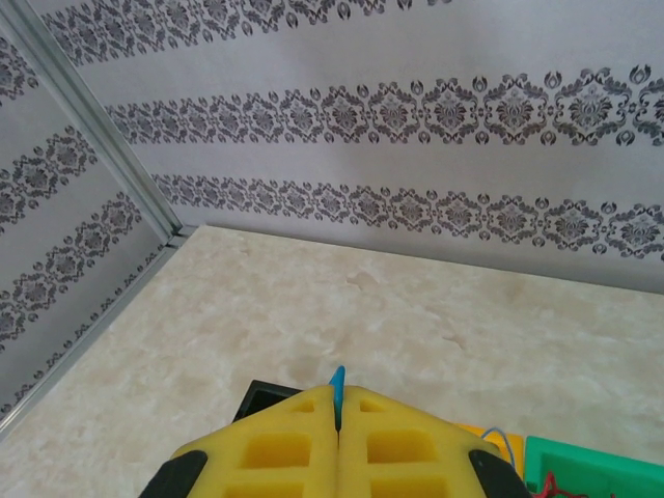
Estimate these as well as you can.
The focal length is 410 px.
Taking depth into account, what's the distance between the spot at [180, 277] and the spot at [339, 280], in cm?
28.2 centimeters
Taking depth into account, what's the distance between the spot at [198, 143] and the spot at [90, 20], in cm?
20.0 centimeters
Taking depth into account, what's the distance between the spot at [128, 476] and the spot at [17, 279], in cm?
36.7 centimeters
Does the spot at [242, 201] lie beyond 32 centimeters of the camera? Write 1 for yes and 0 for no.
1
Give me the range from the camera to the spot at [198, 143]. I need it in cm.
61.6 centimeters
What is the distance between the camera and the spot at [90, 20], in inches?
20.8 inches
